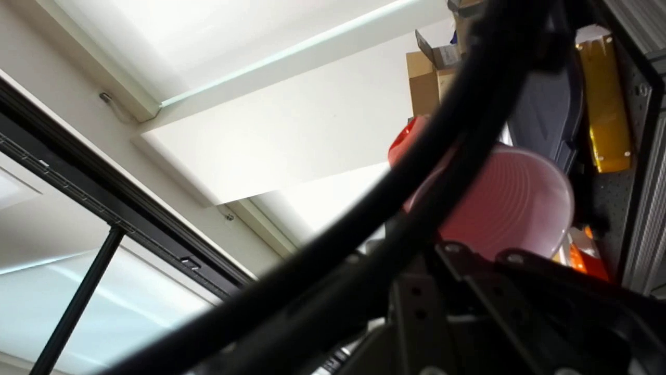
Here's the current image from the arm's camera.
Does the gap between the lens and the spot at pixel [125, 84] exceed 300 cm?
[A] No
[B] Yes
A
